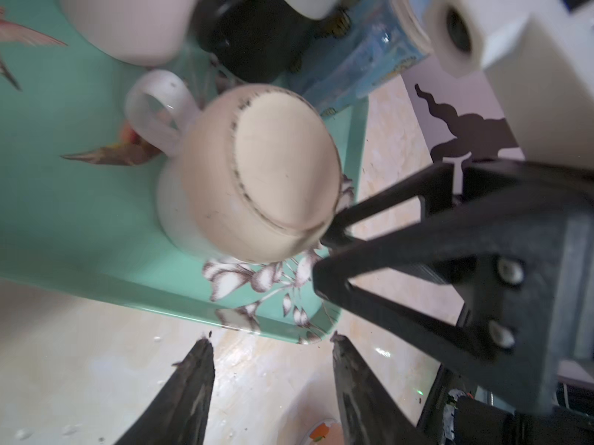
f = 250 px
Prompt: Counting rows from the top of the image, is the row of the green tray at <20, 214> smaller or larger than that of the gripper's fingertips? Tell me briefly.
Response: The row number is smaller for the green tray at <20, 214>.

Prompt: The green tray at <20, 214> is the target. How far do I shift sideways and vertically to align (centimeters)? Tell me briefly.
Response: About 13.1 cm to the left and 2.8 cm up.

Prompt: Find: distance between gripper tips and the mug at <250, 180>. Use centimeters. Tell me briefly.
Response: roughly 6.4 cm

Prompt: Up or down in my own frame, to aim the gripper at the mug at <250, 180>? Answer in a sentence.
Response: To aim directly at the mug at <250, 180>, the end effector must shift, in its own frame, up.

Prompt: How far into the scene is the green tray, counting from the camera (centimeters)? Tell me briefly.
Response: Around 13.1 cm.

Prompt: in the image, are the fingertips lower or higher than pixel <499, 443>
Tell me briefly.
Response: In the image, the fingertips appear higher than pixel <499, 443>.

